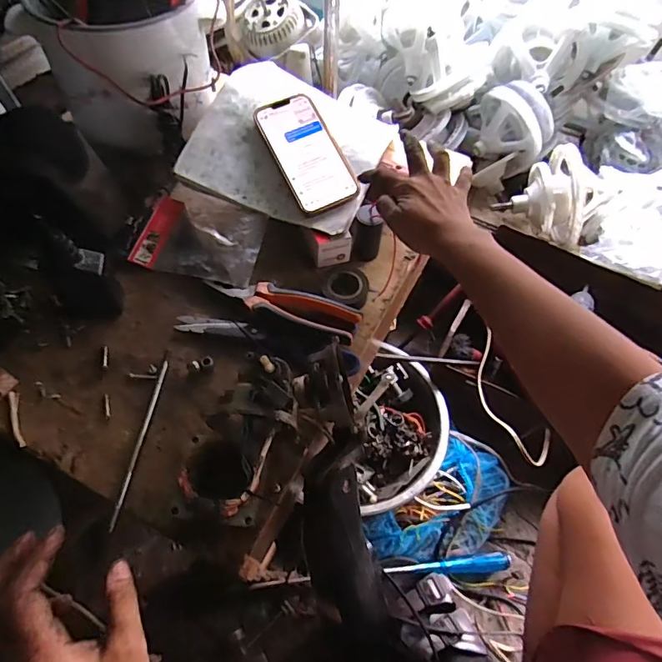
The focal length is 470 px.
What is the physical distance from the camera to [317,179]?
0.580 meters

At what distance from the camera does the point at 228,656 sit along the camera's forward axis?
61.2 cm

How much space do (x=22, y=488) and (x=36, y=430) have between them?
41.1 centimetres

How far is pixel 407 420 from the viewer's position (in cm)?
74.6

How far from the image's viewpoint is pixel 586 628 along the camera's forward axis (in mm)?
420

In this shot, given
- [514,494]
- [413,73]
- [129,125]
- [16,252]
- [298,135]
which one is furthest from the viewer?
[413,73]

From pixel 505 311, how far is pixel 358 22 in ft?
2.391

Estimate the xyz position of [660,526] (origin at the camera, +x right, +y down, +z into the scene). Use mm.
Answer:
(171, 101, 242)

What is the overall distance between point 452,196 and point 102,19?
51.3 cm

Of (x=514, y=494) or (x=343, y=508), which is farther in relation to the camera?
(x=514, y=494)

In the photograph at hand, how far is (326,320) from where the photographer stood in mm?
537

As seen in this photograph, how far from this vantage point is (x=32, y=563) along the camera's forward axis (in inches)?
11.75

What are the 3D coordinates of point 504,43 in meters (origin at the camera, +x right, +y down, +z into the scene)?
(0.304, -0.502, 0.816)

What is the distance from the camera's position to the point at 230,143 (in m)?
0.593

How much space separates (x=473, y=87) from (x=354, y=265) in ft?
1.475

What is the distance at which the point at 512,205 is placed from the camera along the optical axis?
80.4cm

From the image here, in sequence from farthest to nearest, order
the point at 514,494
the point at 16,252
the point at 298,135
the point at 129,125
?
the point at 514,494, the point at 129,125, the point at 298,135, the point at 16,252

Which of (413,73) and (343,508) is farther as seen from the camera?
(413,73)

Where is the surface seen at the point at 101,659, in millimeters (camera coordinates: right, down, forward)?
(-144, 205, 292)

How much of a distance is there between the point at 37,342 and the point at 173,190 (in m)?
0.268

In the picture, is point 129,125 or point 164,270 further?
point 129,125

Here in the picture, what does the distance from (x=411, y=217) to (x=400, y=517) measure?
0.450m

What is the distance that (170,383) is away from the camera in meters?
0.499
